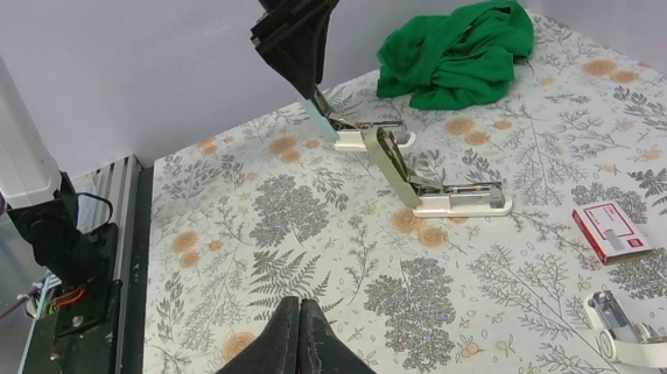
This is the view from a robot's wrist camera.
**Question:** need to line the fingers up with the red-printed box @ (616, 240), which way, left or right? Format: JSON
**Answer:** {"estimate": "right"}

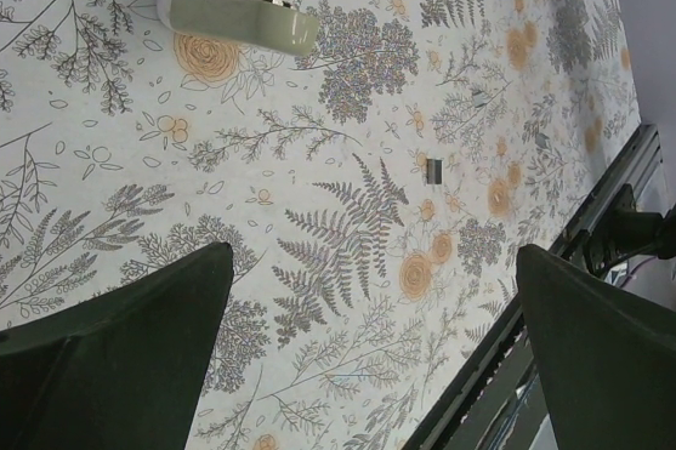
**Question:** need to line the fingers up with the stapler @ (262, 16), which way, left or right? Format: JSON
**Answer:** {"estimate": "left"}

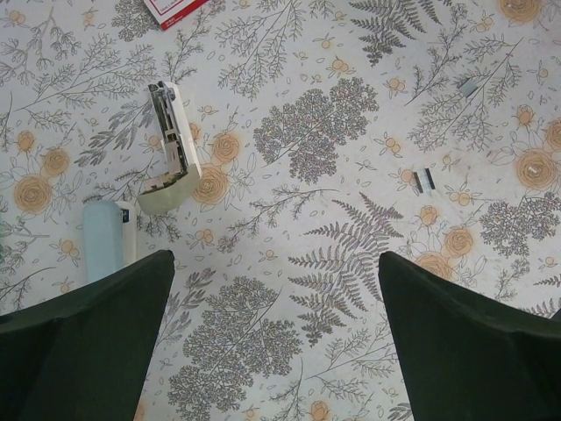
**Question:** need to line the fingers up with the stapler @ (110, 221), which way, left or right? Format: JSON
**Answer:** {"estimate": "left"}

